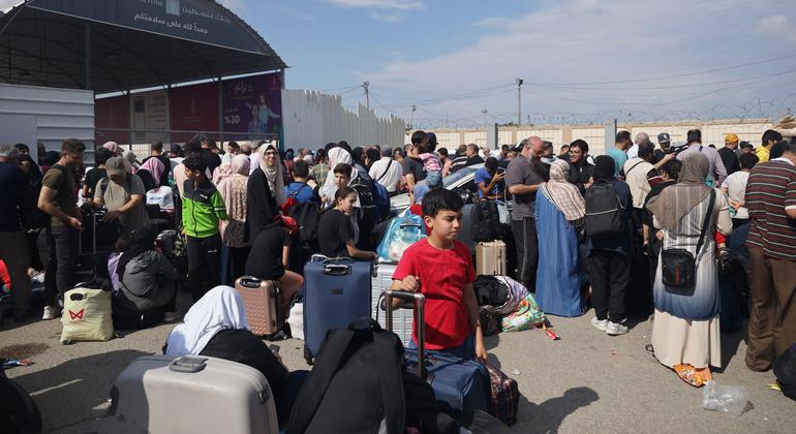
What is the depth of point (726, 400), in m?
4.418
